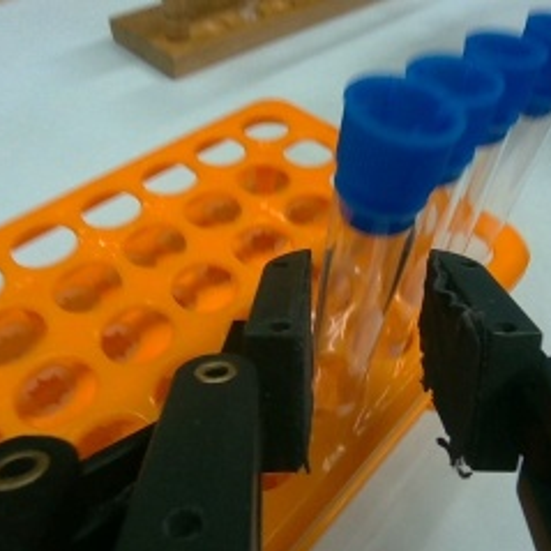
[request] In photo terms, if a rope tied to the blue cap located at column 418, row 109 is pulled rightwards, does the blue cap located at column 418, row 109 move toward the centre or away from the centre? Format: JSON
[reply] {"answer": "away from the centre"}
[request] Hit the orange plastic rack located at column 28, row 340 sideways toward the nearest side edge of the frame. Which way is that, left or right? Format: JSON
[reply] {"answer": "left"}
